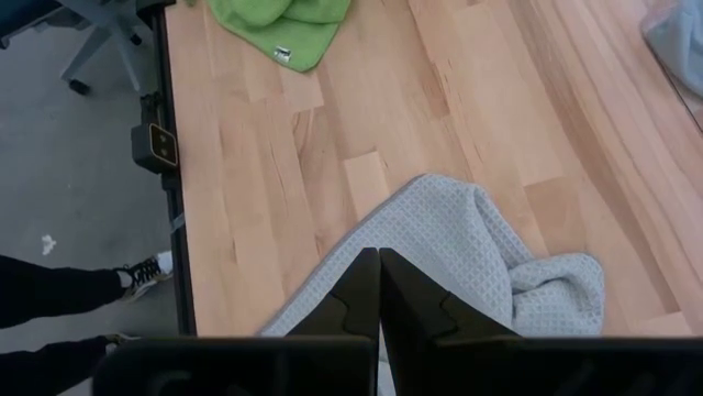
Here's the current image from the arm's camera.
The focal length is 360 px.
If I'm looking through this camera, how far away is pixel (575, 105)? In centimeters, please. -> Around 39.8 cm
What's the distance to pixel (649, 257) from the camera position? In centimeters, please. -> Around 34.7 cm
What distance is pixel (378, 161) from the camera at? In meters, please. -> Around 0.412 m
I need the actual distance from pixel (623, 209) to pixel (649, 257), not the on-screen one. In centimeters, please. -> Around 5.2 cm
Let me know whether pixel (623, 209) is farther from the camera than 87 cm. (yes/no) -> No
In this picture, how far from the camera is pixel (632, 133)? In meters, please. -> Around 0.381 m
